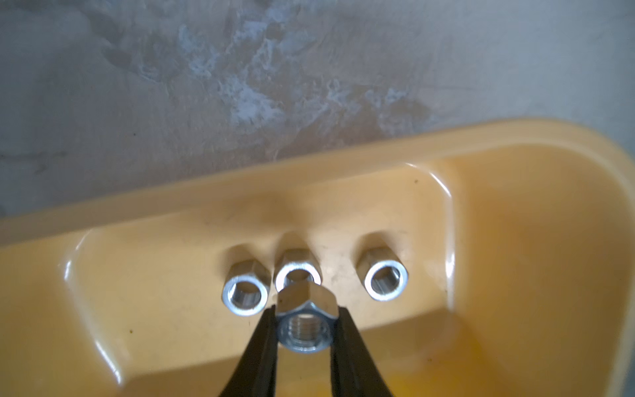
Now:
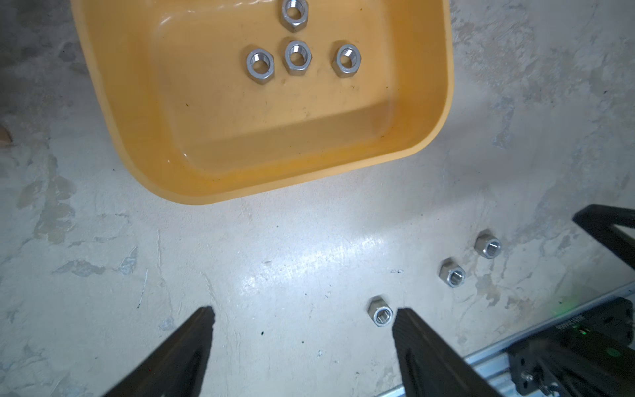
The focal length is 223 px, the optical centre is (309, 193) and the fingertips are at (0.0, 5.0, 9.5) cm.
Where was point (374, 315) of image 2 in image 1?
out of view
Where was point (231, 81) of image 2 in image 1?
[195, 301]
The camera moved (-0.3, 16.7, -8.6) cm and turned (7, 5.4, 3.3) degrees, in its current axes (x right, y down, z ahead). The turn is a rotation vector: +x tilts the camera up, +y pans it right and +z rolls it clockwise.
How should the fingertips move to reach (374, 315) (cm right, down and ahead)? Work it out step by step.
In image 1: out of view, so can't triangulate
Depth by eye ≈ 25.6 cm
Right of the camera ≈ 7.5 cm
Down from the camera ≈ 13.2 cm
From the fingertips = (right, down, depth) − fingertips = (7.5, 13.2, 25.6) − (0.0, 5.0, 9.5) = (7.5, 8.2, 16.1) cm
Is that point where the fingertips would close? no
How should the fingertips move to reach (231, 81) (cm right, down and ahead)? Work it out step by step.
In image 1: (195, 301)
Lens distortion: small
Without the rotation = (195, 301) rotated by (-7, -5.4, -3.3) degrees = (165, 353)
Shift in y = 353 − 81 = 272 px
Pixels from centre = 353 − 193 = 160 px
Depth = (focal length × move down − pixels from centre × move ahead) / shift = (223 × 16.7 − 160 × (-8.6)) / 272 = (3724.1 − (-1376)) / 272 = 5100.1 / 272 = 18.8 cm
Right of the camera ≈ -6.6 cm
Down from the camera ≈ -8.9 cm
From the fingertips = (right, down, depth) − fingertips = (-6.6, -8.9, 18.8) − (0.0, 5.0, 9.5) = (-6.6, -13.9, 9.3) cm
Is that point where the fingertips would close? no
